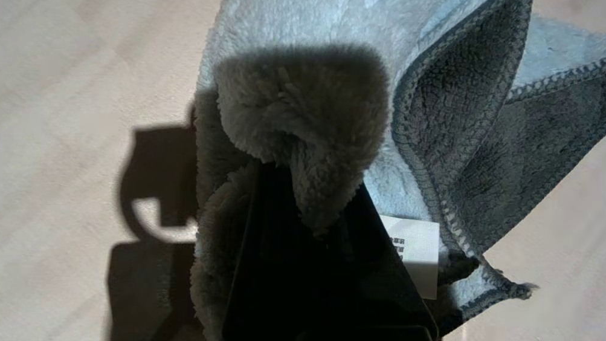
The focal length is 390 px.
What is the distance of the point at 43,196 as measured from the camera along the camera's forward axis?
134mm

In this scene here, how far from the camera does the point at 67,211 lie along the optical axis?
13.6 centimetres

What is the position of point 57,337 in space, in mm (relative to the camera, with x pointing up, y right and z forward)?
(-64, -95, 143)

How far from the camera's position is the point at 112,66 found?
0.447ft

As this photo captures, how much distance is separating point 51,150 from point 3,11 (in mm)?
54

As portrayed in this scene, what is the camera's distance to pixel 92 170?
0.445 feet

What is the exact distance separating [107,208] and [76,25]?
0.068 meters

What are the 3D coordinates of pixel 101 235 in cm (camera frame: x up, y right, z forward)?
(-2.5, -7.7, 14.2)

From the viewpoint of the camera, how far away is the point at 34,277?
0.138m

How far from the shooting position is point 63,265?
0.141 metres

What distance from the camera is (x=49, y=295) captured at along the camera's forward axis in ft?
0.464

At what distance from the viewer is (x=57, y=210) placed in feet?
0.443

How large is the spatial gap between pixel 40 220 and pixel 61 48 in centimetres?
6.4

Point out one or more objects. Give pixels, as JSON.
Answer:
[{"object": "pale blue fleecy cloth", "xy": [345, 18]}]

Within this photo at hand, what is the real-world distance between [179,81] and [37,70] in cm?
5.2
